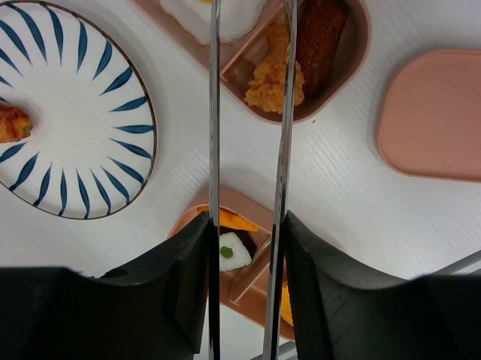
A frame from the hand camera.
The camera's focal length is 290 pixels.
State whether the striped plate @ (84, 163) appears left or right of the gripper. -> Left.
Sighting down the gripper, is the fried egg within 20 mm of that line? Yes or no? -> No.
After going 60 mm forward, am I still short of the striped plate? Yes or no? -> Yes.
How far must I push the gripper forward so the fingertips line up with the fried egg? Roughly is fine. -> About 165 mm.
